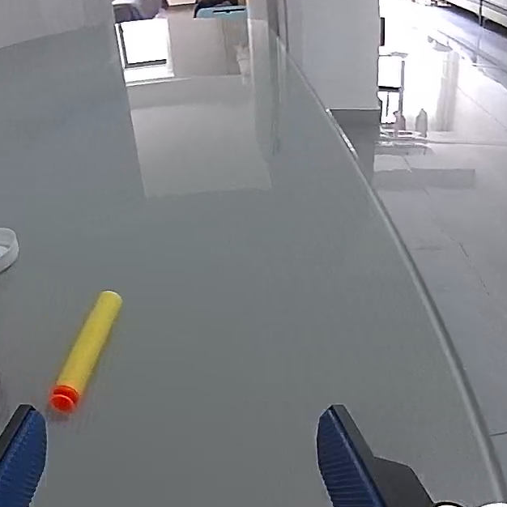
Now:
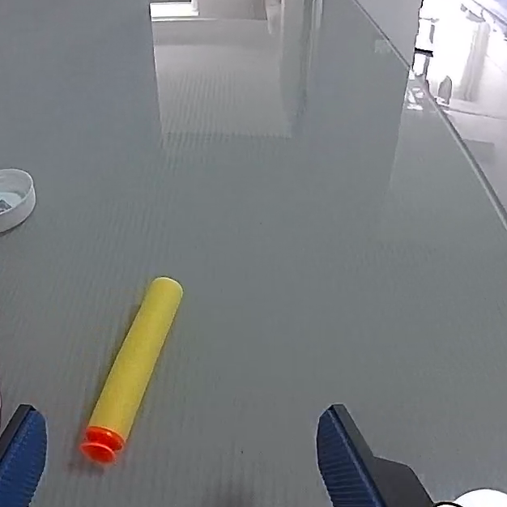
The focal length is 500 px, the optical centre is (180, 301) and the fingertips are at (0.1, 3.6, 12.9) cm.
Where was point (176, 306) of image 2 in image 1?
[116, 313]
